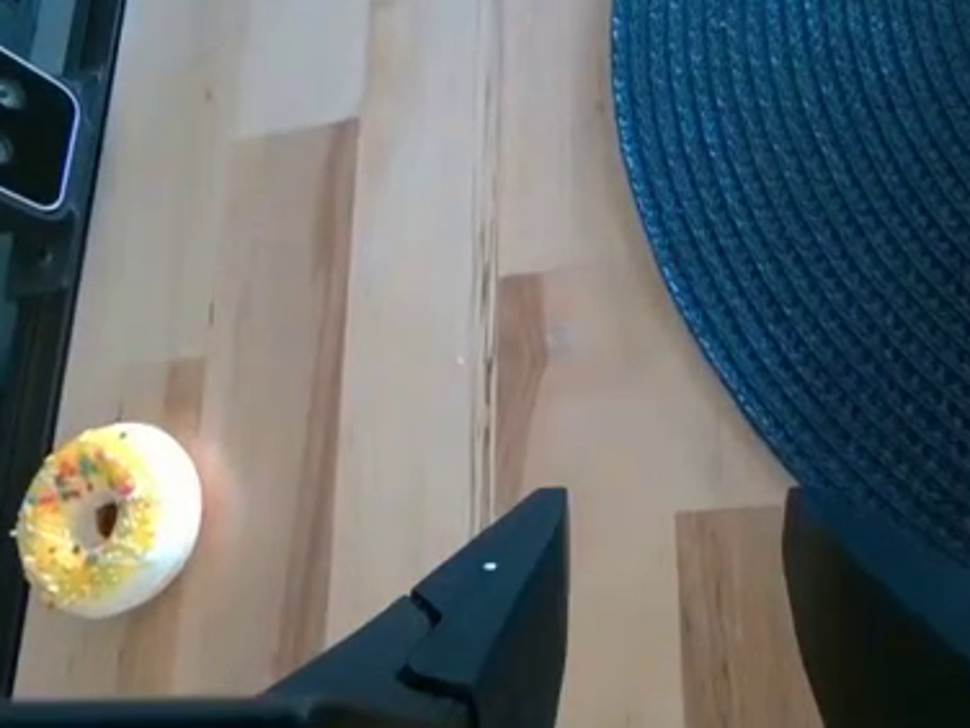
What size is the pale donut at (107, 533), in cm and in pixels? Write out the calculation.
Physical span ≈ 4.4 cm
Edge pixels: (71, 442), (148, 597)
Apparent span = √((148 - 71)² + (597 - 442)²) = 173 px
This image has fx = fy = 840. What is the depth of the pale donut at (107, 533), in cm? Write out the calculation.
Depth = focal length × physical span / apparent span = 840 × 4.4 / 173 = 21.4 cm
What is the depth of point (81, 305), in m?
0.252
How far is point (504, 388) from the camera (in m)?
0.210
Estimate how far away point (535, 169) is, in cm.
22.5
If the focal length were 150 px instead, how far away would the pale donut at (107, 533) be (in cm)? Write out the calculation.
Depth = focal length × physical span / apparent span = 150 × 4.4 / 173 = 3.8 cm
